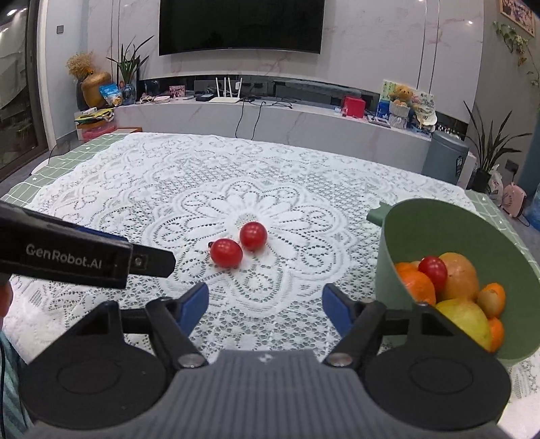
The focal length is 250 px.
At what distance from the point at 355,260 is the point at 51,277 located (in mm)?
270

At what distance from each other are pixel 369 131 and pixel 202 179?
52.04 inches

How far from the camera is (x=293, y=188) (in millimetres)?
395

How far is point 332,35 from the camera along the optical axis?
4.148 feet

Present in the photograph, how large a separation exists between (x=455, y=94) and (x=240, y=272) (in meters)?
1.955

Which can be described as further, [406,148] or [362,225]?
[406,148]

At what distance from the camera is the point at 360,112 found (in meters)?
1.435

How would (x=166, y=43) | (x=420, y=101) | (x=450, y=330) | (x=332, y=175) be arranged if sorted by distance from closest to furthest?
(x=450, y=330)
(x=332, y=175)
(x=420, y=101)
(x=166, y=43)

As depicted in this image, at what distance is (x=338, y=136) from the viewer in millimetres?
1455

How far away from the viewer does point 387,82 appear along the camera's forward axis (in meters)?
1.358

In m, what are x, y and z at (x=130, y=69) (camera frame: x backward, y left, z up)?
(-1.583, 1.138, 1.322)

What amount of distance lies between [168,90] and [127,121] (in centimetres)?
44.3

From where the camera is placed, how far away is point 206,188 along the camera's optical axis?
0.381 metres

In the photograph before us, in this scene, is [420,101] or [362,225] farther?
[420,101]

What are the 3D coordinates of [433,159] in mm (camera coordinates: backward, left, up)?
(-1206, -974, 397)

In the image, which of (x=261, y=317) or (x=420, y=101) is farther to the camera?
(x=420, y=101)

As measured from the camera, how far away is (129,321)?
73 mm

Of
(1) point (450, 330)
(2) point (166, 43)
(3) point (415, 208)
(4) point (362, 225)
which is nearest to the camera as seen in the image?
(1) point (450, 330)

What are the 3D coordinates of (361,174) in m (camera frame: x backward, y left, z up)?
(-0.460, -0.184, 0.104)

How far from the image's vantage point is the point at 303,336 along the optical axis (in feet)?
0.637

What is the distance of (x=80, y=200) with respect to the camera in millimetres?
336

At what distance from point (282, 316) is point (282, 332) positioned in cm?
1.6

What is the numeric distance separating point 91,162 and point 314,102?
60.78 inches
